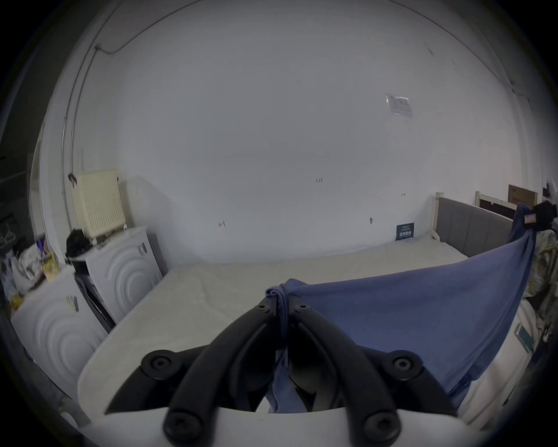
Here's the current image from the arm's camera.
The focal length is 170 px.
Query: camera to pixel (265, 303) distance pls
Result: The camera sees pixel (265, 303) at a depth of 9.5 centimeters.
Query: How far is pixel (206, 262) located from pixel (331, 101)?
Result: Pixel (331, 101) lies at a distance from pixel (206, 262) of about 137.4 centimeters.
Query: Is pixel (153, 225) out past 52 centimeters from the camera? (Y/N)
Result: Y
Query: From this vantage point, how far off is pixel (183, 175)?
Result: The distance from the camera to pixel (183, 175) comes out to 96.2 centimeters.
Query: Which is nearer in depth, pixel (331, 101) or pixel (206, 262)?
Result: Of pixel (331, 101) and pixel (206, 262), the shallower in depth is pixel (331, 101).
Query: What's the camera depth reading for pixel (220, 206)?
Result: Looking through the camera, pixel (220, 206) is about 101.0 centimeters away.
